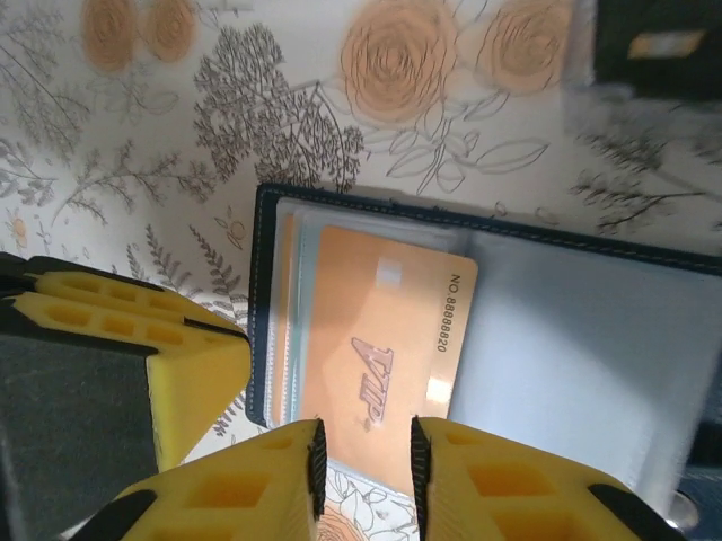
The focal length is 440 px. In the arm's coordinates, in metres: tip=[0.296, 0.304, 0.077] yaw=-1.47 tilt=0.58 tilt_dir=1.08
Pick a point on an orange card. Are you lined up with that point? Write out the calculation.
Orange card: at (392, 301)
Spot straight below the gripper: (443, 366)
Offset right in the image: about -0.017 m
Offset up in the image: about 0.019 m
Image right, in the arm's axes = (cos(yaw), sin(yaw)) = (cos(-1.47), sin(-1.47)) = (0.101, -0.995)
Image up, in the arm's axes = (-sin(yaw), cos(yaw)) = (0.995, 0.101)
Move = offset right * image right + offset up * image up = -0.017 * (0.101, -0.995) + 0.019 * (0.995, 0.101) = (0.017, 0.019) m
Target = tip + move = (0.296, 0.304) + (0.017, 0.019) = (0.313, 0.323) m
Distance to move = sqrt(0.017^2 + 0.019^2) = 0.025 m
Lined up (within 0.02 m)? 0.025 >= 0.02, so no
